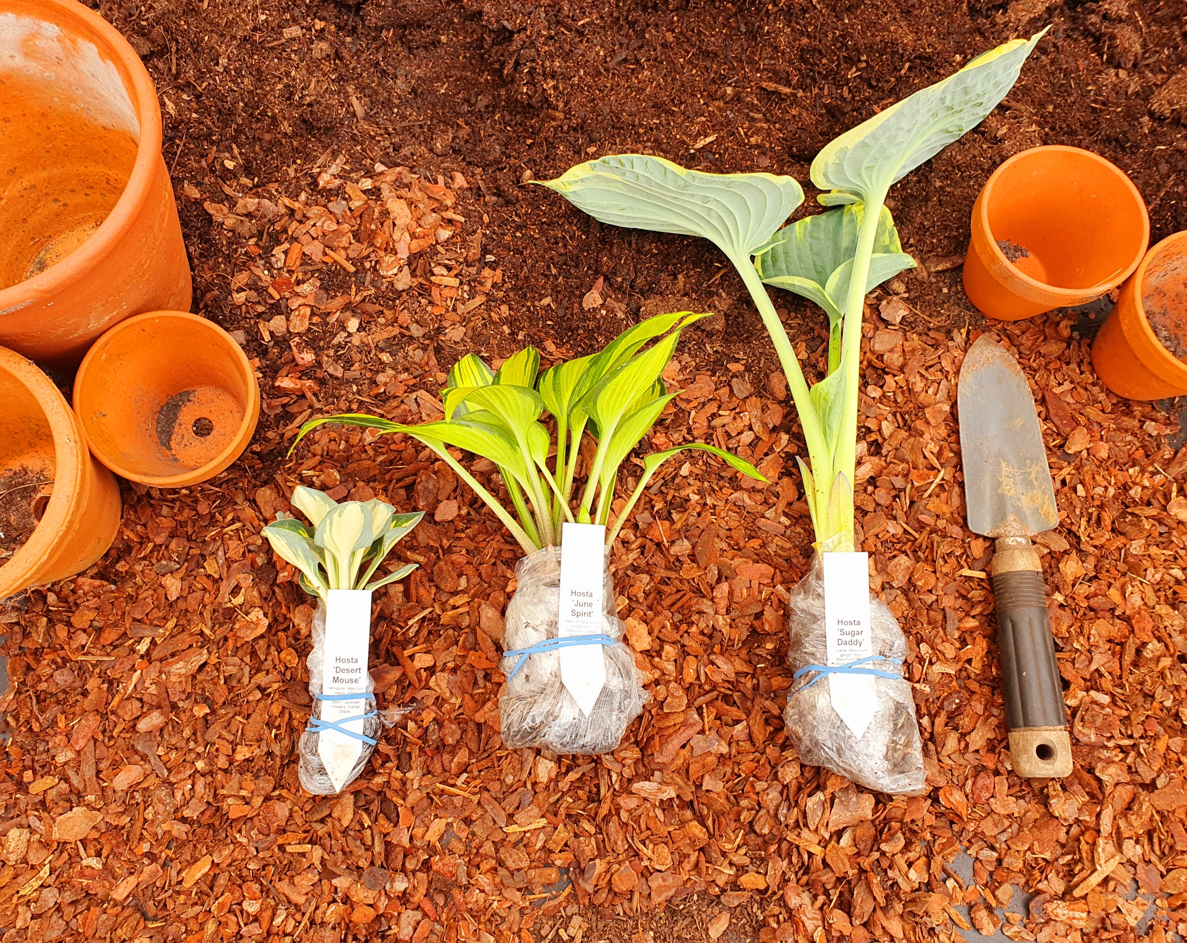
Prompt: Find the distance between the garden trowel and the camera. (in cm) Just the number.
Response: 62.8

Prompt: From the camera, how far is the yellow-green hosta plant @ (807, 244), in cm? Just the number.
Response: 69.3

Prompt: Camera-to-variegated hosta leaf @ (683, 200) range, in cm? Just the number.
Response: 65.0

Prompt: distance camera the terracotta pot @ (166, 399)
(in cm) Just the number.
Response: 69.1

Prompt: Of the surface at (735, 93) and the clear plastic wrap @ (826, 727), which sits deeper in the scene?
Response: surface at (735, 93)

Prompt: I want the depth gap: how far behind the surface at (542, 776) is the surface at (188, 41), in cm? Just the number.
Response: 10.0

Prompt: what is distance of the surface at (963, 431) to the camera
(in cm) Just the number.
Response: 67.9

